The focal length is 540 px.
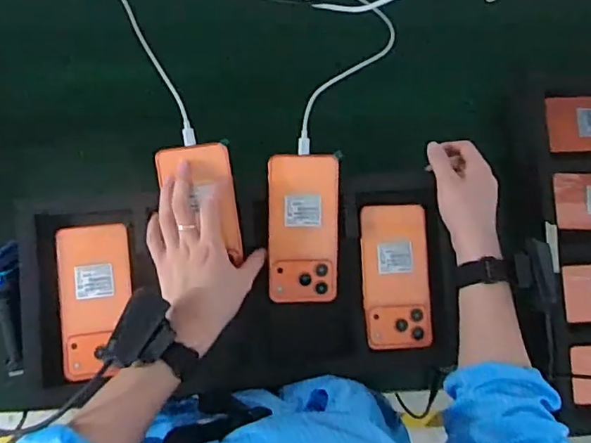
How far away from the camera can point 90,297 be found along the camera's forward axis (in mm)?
585

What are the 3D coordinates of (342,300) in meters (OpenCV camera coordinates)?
(0.052, 0.088, 0.603)

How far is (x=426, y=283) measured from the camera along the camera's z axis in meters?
0.61

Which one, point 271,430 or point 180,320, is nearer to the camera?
point 271,430

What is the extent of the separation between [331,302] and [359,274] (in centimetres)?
4.4

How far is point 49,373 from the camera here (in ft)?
1.85

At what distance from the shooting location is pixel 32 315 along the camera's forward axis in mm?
570

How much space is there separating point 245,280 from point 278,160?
134 millimetres

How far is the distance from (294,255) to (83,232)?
0.23 metres

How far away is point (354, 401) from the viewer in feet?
1.77

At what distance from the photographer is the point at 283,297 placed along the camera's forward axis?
601 millimetres

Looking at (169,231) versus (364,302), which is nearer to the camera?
(169,231)

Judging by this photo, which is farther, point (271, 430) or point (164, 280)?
point (164, 280)

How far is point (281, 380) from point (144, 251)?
0.20m

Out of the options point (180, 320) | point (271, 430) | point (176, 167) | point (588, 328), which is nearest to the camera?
point (271, 430)

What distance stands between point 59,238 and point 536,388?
499mm

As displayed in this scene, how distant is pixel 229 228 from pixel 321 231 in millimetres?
101

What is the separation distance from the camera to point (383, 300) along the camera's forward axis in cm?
60.7

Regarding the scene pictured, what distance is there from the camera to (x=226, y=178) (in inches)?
22.77

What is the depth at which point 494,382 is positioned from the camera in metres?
0.49

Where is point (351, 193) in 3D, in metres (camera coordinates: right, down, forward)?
(0.063, -0.031, 0.613)

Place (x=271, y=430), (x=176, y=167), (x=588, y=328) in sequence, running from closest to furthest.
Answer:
(x=271, y=430) < (x=176, y=167) < (x=588, y=328)

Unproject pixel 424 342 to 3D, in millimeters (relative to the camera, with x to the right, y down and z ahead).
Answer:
(144, 136, 605)
